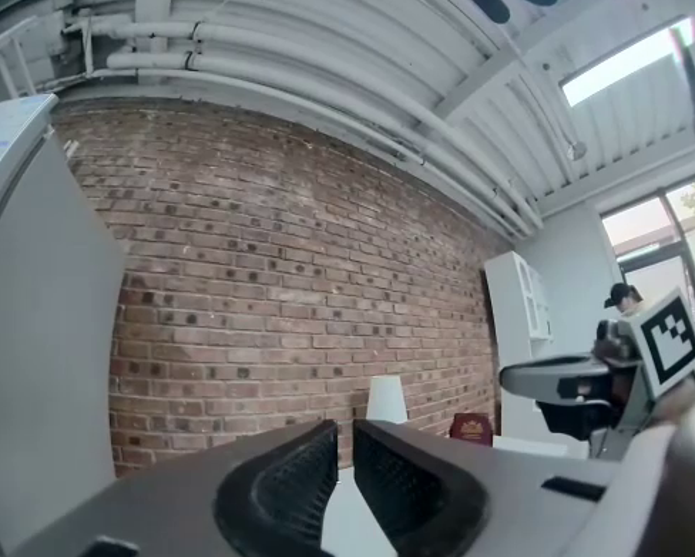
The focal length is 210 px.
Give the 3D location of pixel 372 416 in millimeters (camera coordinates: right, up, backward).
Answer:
(95, -503, -681)

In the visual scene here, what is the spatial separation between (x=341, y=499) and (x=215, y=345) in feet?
2.132

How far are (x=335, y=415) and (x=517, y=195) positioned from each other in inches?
92.26

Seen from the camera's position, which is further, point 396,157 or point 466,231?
point 466,231

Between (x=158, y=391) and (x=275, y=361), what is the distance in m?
0.411

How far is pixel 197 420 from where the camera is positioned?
0.505 m

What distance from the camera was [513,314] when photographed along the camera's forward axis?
1.312 m

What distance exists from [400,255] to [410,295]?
0.774ft

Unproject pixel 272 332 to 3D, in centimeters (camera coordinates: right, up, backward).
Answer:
(-27.4, -19.4, -73.7)

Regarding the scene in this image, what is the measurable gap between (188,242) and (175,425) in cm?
63.9

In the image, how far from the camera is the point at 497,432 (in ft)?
3.916

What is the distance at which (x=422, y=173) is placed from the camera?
1.621 m

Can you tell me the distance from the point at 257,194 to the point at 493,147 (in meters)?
1.997

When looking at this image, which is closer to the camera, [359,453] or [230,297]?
[359,453]

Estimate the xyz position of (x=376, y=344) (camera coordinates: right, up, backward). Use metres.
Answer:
(0.134, -0.295, -0.933)

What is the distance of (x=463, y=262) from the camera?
1.557 metres

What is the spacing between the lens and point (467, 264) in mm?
1589

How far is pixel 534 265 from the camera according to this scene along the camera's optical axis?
85.04 inches

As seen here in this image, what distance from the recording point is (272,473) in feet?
0.168

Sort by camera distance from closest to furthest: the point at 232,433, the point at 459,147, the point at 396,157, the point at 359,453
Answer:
the point at 359,453 < the point at 232,433 < the point at 459,147 < the point at 396,157

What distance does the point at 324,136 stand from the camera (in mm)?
1278

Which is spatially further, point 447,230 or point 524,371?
point 447,230

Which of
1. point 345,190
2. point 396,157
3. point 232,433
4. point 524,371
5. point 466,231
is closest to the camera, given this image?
point 524,371
